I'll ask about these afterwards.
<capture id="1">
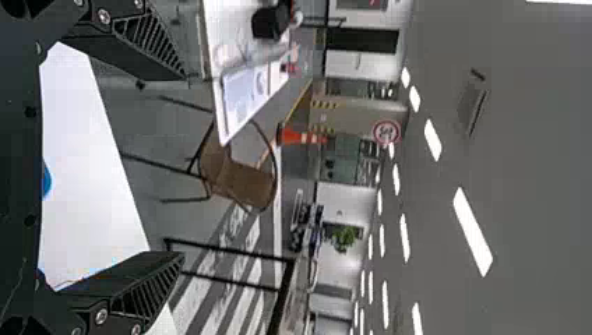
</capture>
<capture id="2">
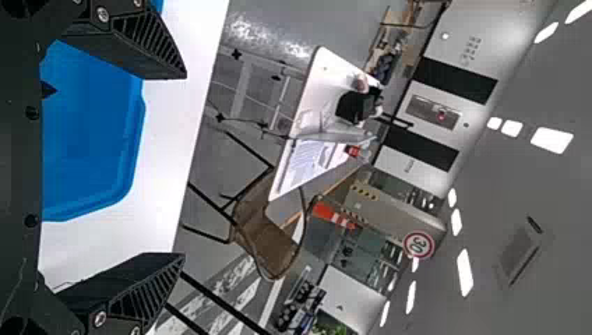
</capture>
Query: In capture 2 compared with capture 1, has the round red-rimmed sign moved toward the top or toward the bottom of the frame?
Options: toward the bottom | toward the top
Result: toward the bottom
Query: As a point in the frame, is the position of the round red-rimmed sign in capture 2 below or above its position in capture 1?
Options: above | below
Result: below
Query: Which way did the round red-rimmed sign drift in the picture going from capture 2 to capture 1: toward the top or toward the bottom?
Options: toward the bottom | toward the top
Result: toward the top
